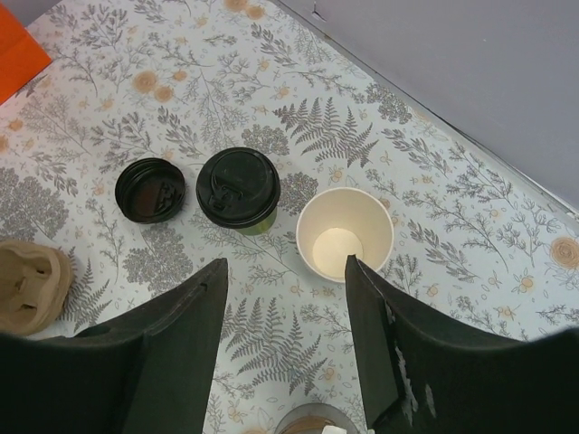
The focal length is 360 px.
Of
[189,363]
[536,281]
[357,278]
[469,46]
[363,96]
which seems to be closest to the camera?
[189,363]

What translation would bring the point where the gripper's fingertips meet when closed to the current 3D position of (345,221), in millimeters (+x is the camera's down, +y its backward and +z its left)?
(-18, -258, -65)

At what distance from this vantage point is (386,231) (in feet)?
1.085

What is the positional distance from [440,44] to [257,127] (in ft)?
0.852

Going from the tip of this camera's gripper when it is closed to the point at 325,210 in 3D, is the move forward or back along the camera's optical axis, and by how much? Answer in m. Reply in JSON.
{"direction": "forward", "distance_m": 0.216}

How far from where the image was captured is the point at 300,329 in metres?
0.438

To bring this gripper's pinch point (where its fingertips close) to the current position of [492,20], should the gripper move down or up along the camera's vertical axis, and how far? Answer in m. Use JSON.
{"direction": "up", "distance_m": 0.226}

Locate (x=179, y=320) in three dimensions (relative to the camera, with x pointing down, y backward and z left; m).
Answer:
(0.024, -0.086, 0.027)

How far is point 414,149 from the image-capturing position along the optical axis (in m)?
0.494

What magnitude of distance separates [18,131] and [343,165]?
500 mm

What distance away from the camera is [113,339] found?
6.6 centimetres

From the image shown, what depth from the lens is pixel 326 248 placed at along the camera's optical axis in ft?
1.407

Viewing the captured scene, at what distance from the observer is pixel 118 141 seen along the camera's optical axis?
527 mm

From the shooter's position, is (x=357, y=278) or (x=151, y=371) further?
(x=357, y=278)

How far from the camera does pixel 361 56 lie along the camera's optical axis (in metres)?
0.544

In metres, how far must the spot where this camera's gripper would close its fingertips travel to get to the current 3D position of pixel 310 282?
0.311

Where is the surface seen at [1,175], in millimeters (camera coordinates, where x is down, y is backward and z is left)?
(-67, -524, 430)

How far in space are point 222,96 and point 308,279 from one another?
11.97 inches

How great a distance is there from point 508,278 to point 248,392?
0.350m

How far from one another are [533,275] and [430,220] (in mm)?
140

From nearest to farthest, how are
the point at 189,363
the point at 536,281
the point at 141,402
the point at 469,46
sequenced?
1. the point at 141,402
2. the point at 189,363
3. the point at 469,46
4. the point at 536,281

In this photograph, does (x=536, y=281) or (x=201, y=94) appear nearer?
(x=536, y=281)

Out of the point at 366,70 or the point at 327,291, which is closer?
the point at 327,291

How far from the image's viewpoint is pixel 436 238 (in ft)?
1.504

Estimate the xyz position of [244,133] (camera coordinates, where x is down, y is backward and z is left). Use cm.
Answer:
(-12.7, -51.7, 6.6)

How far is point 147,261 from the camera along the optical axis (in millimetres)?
474
